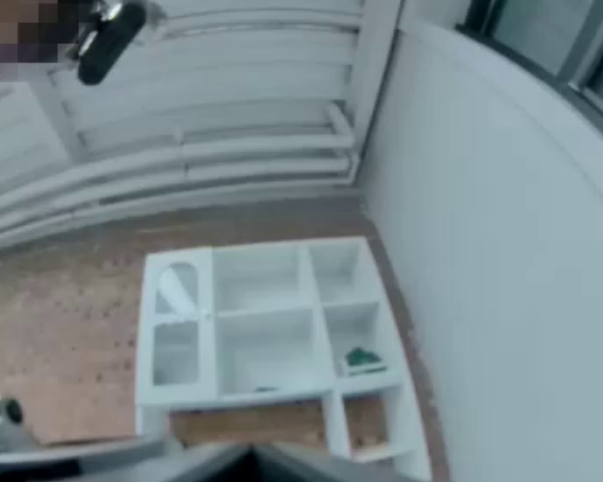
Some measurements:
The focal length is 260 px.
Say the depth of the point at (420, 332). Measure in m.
1.3 m
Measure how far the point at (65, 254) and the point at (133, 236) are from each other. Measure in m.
0.5 m
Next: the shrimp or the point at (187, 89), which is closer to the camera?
shrimp not found
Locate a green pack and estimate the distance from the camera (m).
(360, 360), 0.9 m
